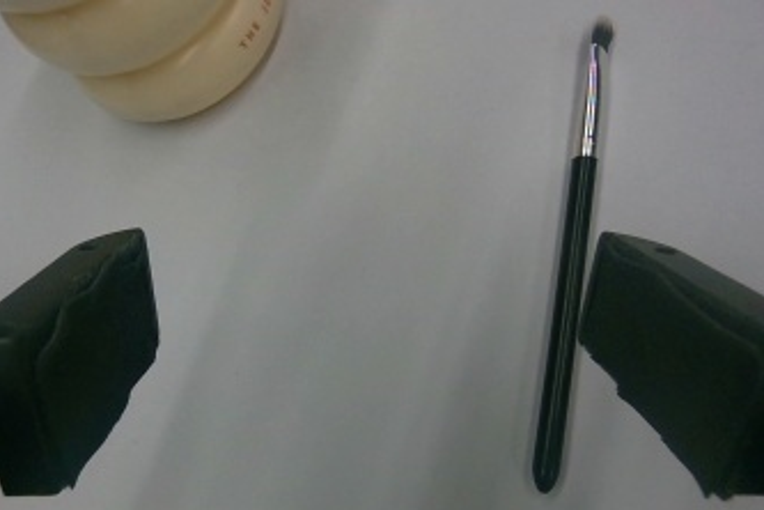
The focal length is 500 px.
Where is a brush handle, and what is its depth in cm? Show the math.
Location: (551, 416)
Edges: (543, 492), (586, 157)
Span in pixels = √((586 − 543)² + (492 − 157)²) = 338 px
True span ≈ 10.7 cm
Distance = focal length × true span / span in pixels = 500 × 10.7 / 338 = 15.8 cm
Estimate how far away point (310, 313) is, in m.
0.181
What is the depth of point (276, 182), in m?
0.201
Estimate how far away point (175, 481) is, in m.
0.179
